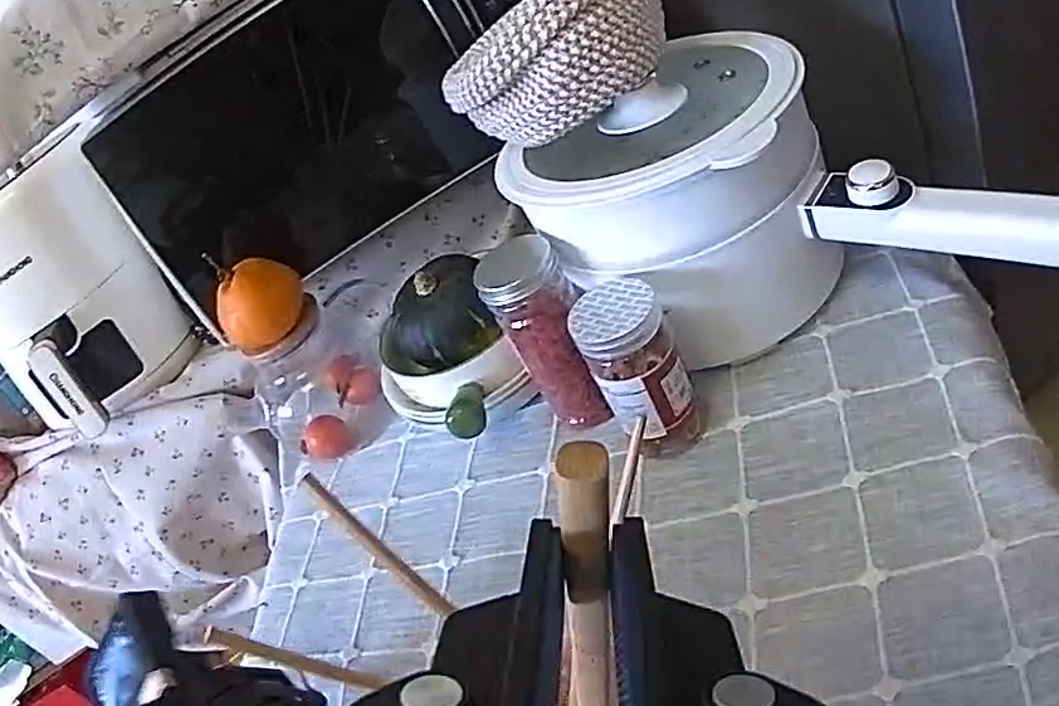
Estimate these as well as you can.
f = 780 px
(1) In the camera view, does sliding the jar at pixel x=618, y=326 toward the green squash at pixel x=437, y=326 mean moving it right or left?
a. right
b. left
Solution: b
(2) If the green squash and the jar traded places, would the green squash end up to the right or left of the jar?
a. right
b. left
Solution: a
